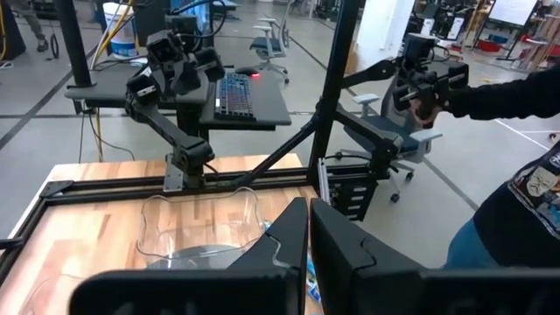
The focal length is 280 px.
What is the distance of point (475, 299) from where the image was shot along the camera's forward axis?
0.118 ft

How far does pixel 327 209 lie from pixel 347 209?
94.0cm

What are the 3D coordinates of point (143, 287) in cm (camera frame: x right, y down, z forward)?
(-1.8, 1.6, 3.5)

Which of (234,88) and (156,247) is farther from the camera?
(234,88)

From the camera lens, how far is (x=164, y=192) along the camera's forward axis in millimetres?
805

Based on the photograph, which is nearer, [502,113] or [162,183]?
[502,113]

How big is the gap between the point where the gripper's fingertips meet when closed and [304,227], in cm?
2.9

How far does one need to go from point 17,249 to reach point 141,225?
24.6 centimetres

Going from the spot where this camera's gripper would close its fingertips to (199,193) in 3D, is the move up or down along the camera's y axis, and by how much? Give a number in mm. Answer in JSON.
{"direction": "down", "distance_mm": 78}

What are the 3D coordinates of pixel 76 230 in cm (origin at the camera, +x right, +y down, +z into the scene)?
(-51.2, 17.5, 69.8)

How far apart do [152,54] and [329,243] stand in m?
0.616

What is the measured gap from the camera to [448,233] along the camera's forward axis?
1868 mm

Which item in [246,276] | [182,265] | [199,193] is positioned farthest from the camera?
[199,193]

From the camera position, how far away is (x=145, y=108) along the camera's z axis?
23.75 inches

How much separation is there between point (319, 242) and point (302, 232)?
1.2 centimetres

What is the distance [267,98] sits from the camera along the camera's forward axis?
4.185 ft

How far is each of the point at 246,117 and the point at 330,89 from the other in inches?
19.43

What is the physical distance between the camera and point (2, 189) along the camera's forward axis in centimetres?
194.3

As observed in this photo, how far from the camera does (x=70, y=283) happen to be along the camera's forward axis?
1.908ft

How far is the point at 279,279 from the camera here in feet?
0.114

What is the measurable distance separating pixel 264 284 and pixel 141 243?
2.478ft

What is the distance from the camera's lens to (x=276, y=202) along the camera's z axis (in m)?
0.870

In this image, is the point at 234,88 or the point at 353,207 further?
the point at 234,88

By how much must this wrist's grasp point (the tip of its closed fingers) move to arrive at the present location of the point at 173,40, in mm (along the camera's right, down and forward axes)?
(-231, -263, 463)

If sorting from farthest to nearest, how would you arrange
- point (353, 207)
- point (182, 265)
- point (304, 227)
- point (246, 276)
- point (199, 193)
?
point (353, 207) > point (199, 193) > point (182, 265) > point (304, 227) > point (246, 276)

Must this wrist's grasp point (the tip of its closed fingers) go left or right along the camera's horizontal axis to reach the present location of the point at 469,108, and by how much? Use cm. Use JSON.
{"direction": "right", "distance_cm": 46.0}

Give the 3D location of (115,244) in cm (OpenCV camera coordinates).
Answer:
(-40.0, 20.2, 67.4)
